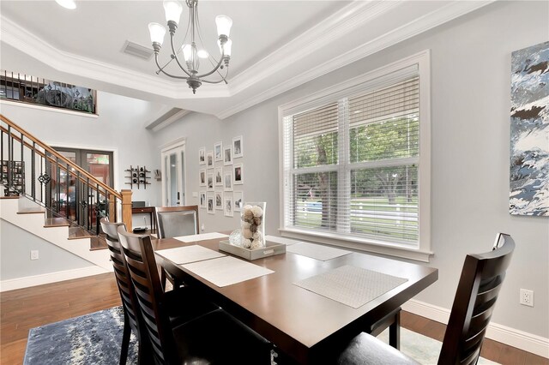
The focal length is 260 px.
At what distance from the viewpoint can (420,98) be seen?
2203 millimetres

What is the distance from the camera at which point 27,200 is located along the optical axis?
169 inches

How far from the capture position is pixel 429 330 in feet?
6.71

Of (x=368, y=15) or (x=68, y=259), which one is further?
(x=68, y=259)

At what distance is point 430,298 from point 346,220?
100cm

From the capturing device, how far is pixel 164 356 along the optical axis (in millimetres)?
976

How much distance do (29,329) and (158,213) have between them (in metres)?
1.38

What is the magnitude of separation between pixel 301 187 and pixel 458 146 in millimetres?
1763

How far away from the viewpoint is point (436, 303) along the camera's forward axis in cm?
216

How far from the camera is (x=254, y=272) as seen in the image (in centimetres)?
124

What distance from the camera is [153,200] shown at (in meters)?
7.37

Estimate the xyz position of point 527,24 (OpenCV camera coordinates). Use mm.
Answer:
(1708, -1070, 1725)

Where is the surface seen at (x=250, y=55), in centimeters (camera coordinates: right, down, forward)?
(-28, -151, 303)

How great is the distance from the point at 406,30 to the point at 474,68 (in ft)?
2.17

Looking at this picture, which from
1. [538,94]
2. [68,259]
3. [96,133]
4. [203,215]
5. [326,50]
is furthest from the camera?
[96,133]

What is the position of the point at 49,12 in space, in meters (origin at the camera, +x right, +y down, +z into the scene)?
(-2.00, -1.51, 2.27)

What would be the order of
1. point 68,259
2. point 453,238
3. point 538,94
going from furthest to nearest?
point 68,259, point 453,238, point 538,94

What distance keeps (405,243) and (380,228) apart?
26 cm

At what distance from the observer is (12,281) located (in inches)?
121

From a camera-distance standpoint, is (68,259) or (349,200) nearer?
(349,200)

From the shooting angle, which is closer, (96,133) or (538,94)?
(538,94)

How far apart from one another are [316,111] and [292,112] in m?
0.38

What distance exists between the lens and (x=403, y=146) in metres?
2.36
